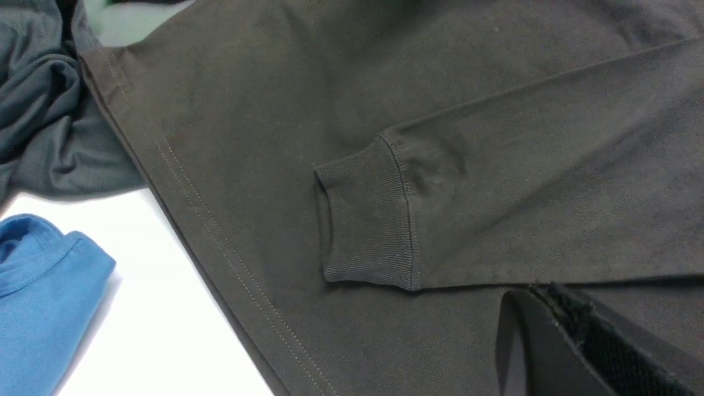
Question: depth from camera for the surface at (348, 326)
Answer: roughly 0.298 m

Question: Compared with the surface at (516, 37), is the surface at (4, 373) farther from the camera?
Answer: no

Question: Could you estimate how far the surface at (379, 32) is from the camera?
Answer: roughly 0.357 m

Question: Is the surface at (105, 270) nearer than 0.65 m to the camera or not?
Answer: yes

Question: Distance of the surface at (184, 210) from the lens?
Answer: roughly 0.332 m

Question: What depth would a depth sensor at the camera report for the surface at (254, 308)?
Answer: roughly 0.308 m

